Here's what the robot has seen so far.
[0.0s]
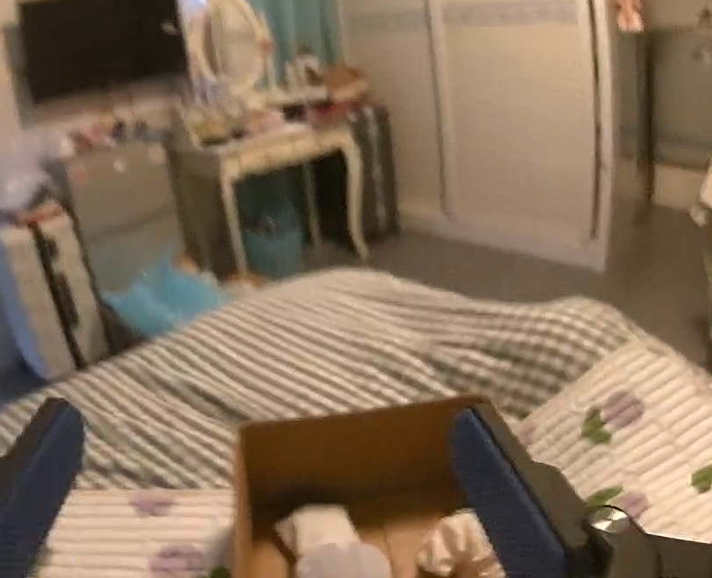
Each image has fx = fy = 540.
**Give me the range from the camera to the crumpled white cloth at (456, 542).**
1.3 ft

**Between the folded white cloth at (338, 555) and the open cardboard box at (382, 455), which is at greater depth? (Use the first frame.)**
The open cardboard box

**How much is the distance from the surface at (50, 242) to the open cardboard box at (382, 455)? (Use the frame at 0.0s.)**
5.0 ft

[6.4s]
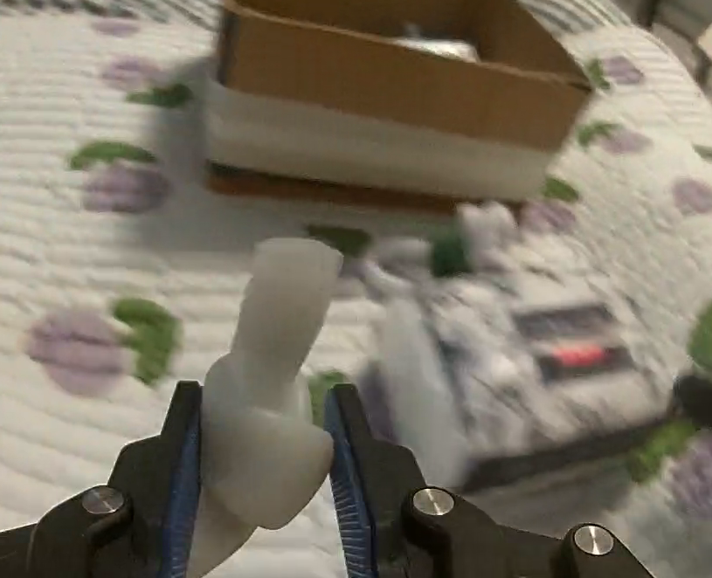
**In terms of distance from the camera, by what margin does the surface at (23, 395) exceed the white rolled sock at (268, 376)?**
0.3 ft

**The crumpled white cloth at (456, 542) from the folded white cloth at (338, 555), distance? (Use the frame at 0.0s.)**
0.3 ft

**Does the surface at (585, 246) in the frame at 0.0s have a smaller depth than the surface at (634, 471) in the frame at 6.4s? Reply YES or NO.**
NO

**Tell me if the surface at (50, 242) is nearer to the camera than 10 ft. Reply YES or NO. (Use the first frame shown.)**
YES

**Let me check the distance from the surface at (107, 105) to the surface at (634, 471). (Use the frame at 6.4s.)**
1.2 ft

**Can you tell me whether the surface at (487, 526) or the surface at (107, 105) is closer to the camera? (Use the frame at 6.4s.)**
The surface at (487, 526)

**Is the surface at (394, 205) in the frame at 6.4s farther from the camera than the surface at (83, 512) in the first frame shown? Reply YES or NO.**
NO

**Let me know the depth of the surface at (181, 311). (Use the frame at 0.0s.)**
5.2 ft

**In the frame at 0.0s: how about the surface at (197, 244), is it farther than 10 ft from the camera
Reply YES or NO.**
NO

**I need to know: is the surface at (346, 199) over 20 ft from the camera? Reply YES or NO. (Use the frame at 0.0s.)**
NO

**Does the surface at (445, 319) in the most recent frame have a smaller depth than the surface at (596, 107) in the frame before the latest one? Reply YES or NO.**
YES

